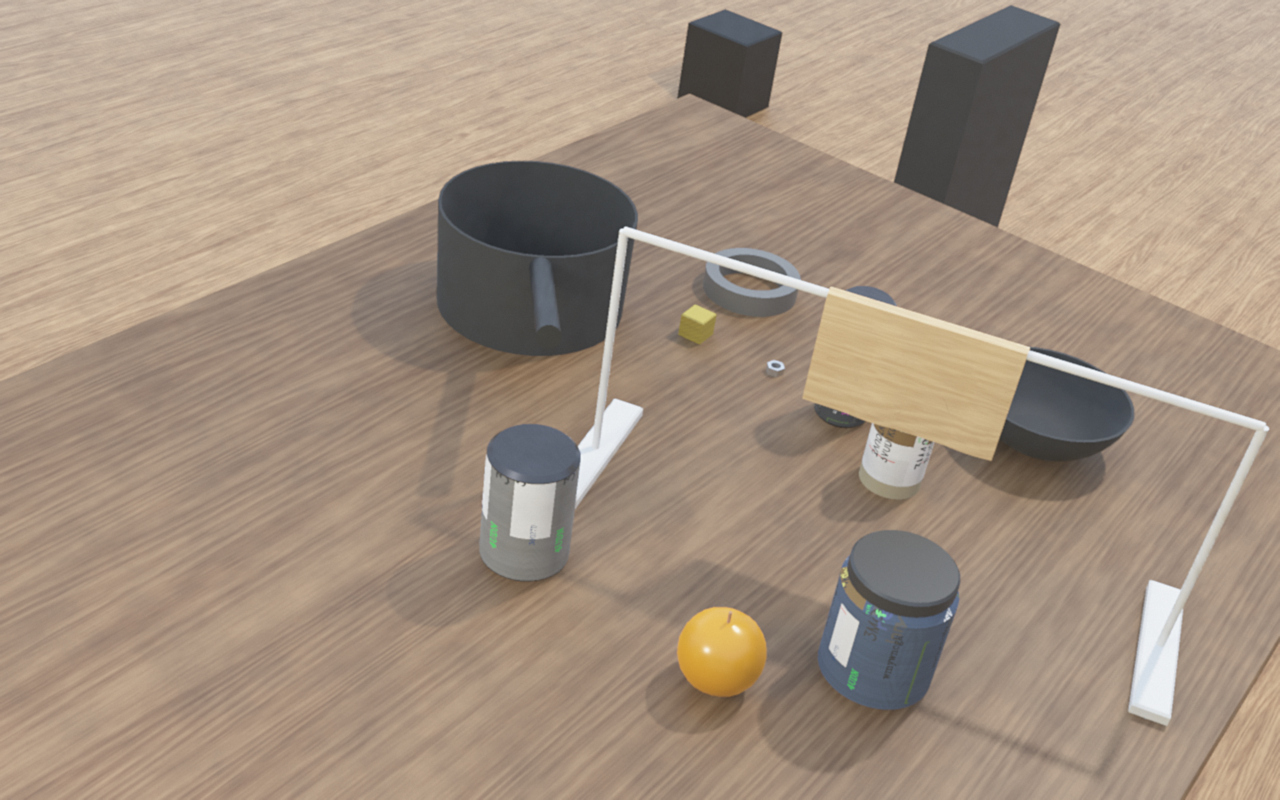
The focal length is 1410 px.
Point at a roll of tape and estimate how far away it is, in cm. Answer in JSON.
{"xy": [748, 297], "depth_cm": 149.7}
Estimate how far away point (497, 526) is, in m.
1.11
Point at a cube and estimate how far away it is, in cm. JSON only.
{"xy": [697, 324], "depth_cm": 144.0}
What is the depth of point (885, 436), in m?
1.25
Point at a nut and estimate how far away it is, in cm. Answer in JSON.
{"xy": [775, 368], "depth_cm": 141.8}
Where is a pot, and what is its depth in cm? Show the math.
Pixel: (531, 225)
Opposite edges: (437, 255), (615, 260)
Span in pixels = √((615 - 437)² + (260 - 255)²) = 178 px
Physical span ≈ 17.7 cm
Depth = focal length · physical span / span in pixels = 1410 · 17.7 / 178 = 140.2 cm
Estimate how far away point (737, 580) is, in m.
1.17
